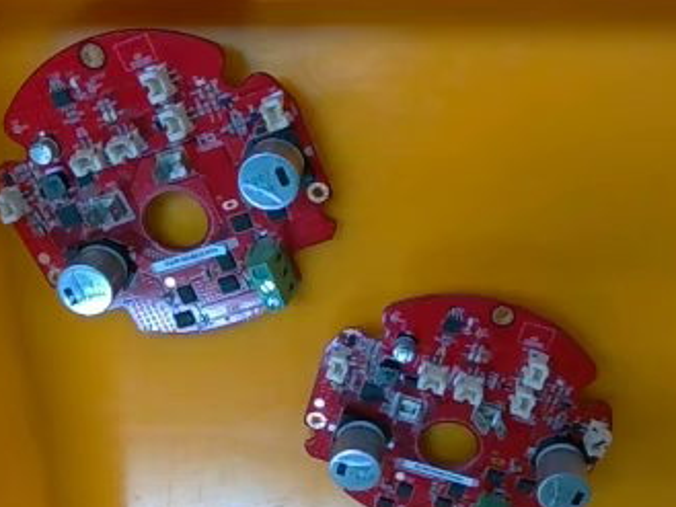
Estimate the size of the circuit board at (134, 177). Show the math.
True span: about 8.6 cm
Endpoints: (21, 160), (324, 206)
Apparent span = sqrt((324 - 21)^2 + (206 - 160)^2) = 306 px
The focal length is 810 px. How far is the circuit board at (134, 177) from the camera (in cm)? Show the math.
Depth = focal length * true span / apparent span = 810 * 8.6 / 306 = 22.8 cm
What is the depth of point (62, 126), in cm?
22.0
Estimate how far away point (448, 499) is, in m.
0.266
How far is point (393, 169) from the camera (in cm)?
23.4
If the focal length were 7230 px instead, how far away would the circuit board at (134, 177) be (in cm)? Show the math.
Depth = focal length * true span / apparent span = 7230 * 8.6 / 306 = 203.2 cm
